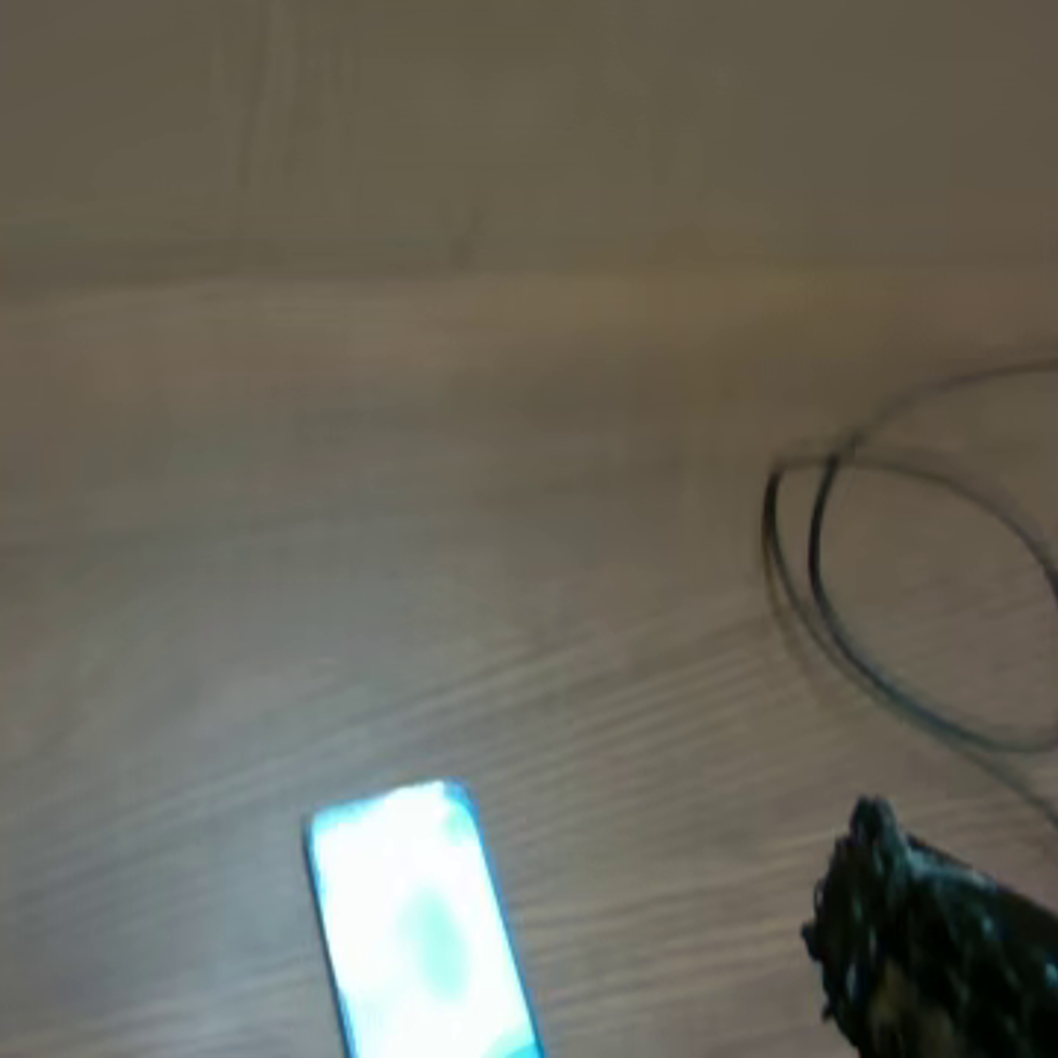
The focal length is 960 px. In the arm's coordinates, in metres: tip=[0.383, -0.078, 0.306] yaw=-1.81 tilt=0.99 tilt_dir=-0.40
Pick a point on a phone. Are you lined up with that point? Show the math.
Phone: pixel (421, 953)
Where the gripper would land if lowered vertically: (186, 1016)
Error right in the picture ≈ 0.091 m
Error up in the picture ≈ 0.024 m
Picture right, in the arm's axes = (cos(yaw), sin(yaw)) = (cos(-1.81), sin(-1.81)) = (-0.237, -0.972)
Picture up, in the arm's axes = (-sin(yaw), cos(yaw)) = (0.972, -0.237)
Move = error right × picture right + error up × picture up = 0.091 × (-0.237, -0.972) + 0.024 × (0.972, -0.237) = (0.002, -0.094) m
Target = tip + move = (0.383, -0.078) + (0.002, -0.094) = (0.385, -0.172) m
Distance to move = √(0.002² + (-0.094)²) = 0.094 m
Lined up (within 0.02 m)? 0.094 ≥ 0.02, so no
